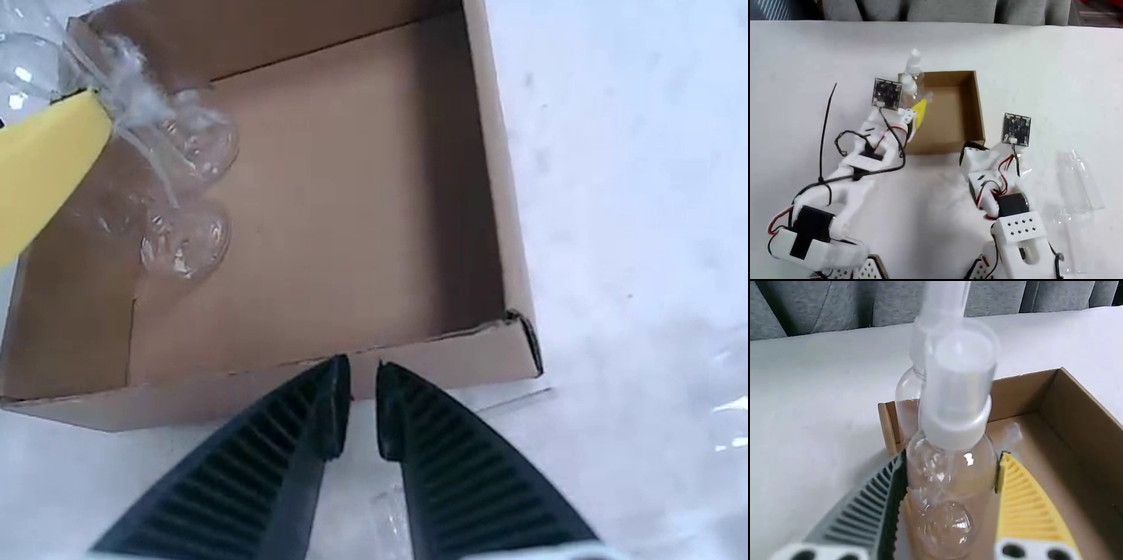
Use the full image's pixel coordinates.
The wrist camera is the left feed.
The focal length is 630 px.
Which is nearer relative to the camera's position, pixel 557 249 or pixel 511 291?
pixel 511 291

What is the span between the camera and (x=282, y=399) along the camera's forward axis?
123 mm

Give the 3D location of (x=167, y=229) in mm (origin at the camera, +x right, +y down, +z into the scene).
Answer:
(-84, -21, 261)

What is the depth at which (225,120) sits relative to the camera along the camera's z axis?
0.271 m

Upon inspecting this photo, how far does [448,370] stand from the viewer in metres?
0.177

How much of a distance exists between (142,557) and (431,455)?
1.88 inches

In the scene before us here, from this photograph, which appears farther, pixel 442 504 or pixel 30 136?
pixel 30 136

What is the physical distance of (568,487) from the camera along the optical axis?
0.176 metres

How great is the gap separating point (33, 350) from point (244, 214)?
90mm

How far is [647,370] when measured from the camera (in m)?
0.182

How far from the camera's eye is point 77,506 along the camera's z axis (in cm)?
22.2

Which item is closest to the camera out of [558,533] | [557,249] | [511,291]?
[558,533]

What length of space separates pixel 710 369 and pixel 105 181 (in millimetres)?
222

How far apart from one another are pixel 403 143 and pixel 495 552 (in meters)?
0.184

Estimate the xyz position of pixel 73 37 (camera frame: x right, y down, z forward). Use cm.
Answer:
(-9.6, -7.7, 20.5)

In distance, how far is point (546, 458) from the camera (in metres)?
0.181

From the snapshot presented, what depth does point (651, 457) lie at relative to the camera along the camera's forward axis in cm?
17.3
